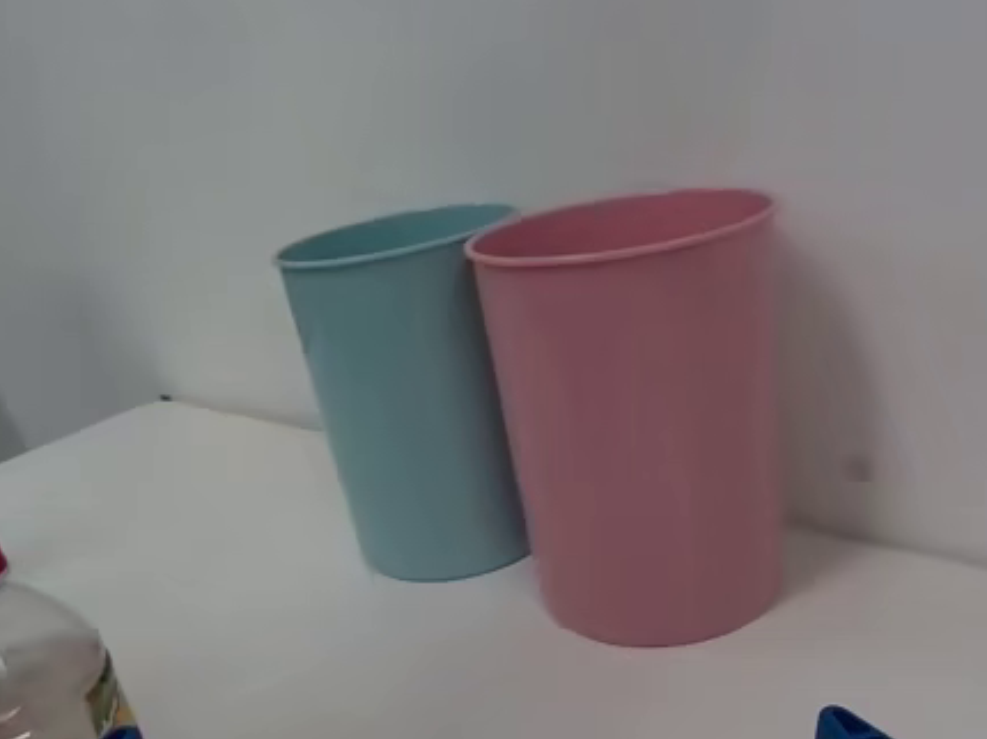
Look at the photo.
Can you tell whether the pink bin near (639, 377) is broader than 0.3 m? no
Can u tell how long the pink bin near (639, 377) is Measured along its longest side, the pink bin near (639, 377) is about 0.264 m.
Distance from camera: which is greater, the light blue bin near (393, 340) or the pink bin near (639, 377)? Comparing the light blue bin near (393, 340) with the pink bin near (639, 377), the object at greater depth is the light blue bin.
